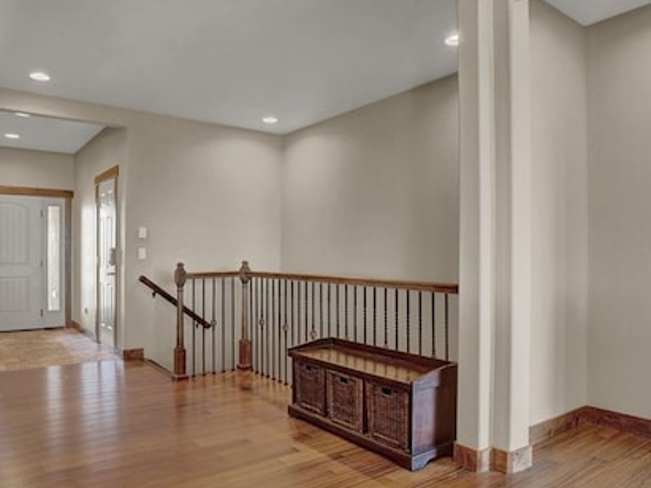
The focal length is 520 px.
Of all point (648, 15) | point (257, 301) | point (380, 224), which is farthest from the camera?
point (257, 301)

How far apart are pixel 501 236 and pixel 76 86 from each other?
397cm

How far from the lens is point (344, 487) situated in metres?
2.54

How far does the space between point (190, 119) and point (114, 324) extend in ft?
8.17

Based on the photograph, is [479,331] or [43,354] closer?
[479,331]

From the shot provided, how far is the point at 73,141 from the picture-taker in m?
7.01

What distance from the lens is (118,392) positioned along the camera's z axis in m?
4.22

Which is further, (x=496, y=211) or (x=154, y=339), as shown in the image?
(x=154, y=339)

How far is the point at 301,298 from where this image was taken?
244 inches

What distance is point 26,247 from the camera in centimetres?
764

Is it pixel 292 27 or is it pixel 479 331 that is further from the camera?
pixel 292 27

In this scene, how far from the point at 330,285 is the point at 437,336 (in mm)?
1235

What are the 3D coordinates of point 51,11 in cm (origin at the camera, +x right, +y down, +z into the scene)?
(-174, -146, 327)

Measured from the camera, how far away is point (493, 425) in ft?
9.17

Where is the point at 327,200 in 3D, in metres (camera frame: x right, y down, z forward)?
(0.01, -0.49, 5.89)

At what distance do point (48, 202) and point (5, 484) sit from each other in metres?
6.20

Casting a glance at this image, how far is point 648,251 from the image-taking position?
11.0 feet

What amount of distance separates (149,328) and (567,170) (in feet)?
14.2

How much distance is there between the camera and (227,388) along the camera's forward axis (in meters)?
4.38

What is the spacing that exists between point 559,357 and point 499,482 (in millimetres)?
1093

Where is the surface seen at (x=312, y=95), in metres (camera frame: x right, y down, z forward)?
(-0.13, -1.43, 5.08)

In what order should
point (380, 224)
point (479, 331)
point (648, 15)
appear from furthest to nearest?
point (380, 224) → point (648, 15) → point (479, 331)

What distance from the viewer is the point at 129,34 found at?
360 centimetres
